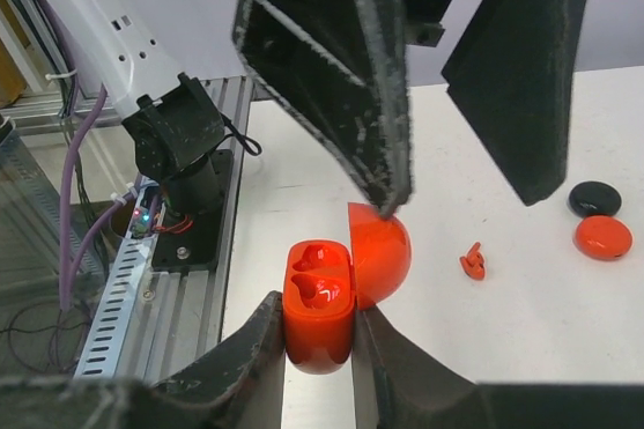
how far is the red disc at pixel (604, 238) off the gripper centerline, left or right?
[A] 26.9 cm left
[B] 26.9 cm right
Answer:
[B] 26.9 cm right
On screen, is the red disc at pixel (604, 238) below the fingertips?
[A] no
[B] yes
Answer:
[A] no
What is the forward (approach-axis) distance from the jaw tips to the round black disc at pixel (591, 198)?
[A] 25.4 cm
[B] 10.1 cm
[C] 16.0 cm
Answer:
[A] 25.4 cm
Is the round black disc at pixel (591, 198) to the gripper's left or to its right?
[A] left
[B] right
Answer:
[B] right
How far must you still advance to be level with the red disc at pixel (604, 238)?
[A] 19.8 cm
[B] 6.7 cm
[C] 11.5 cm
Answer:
[A] 19.8 cm
